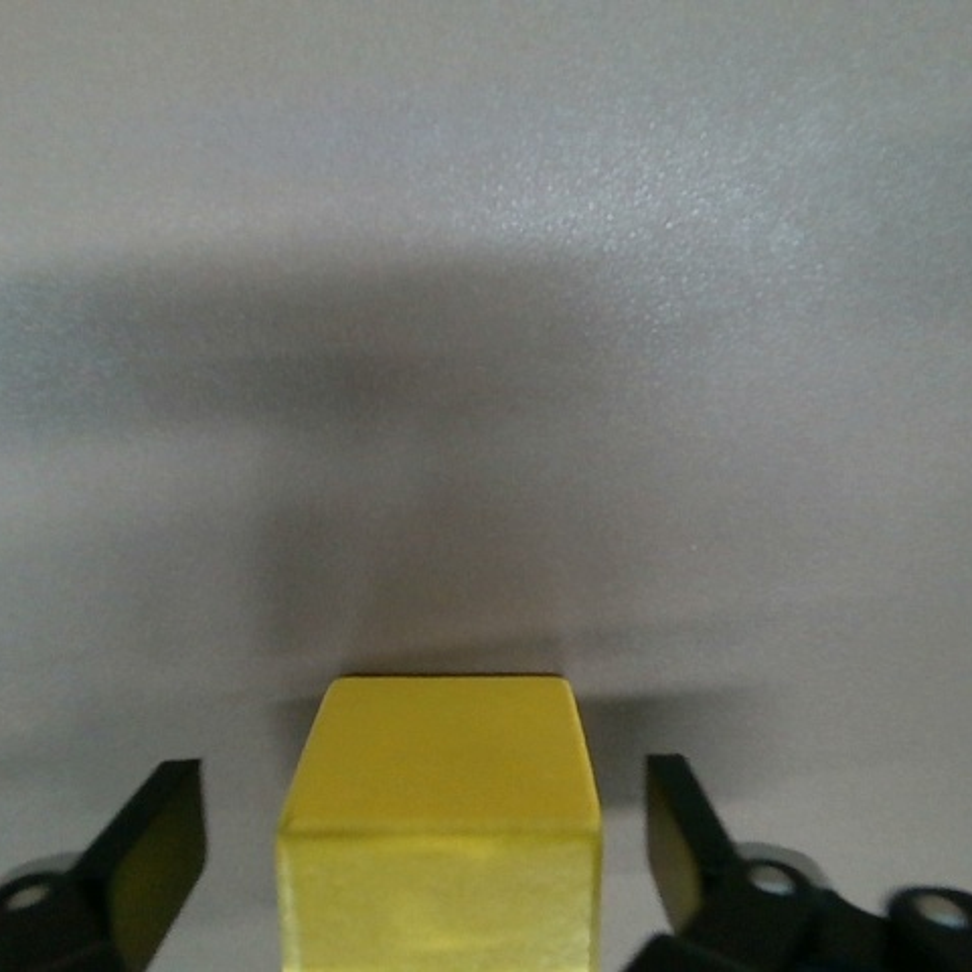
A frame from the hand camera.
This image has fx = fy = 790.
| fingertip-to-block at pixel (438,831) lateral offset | Right by 0.5 centimetres |
